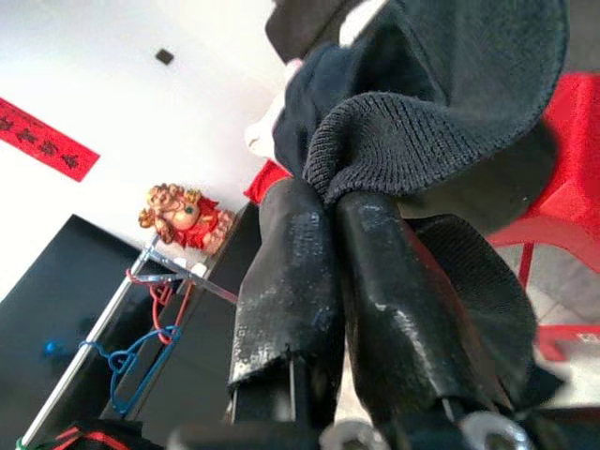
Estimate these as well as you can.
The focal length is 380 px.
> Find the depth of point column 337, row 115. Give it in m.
0.092 metres
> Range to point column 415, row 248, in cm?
6.4 centimetres
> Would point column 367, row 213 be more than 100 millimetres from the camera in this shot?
no
